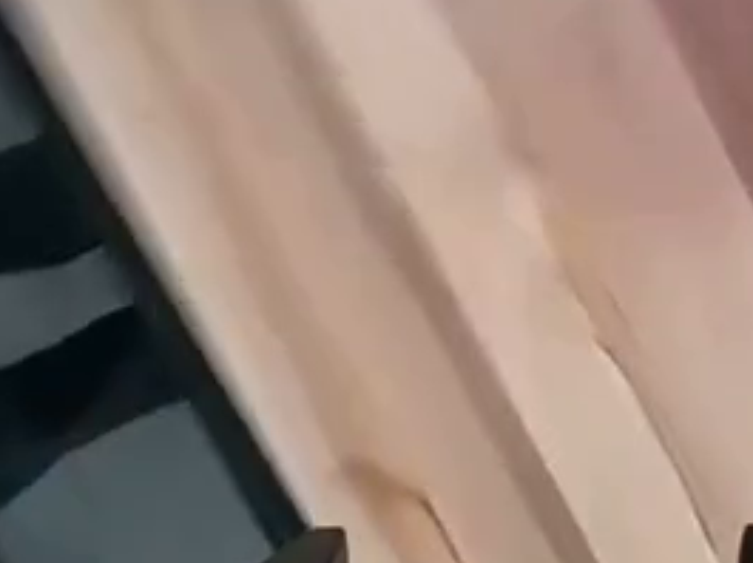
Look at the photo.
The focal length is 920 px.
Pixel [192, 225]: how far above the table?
0.0 cm

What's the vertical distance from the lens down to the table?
24.5 cm

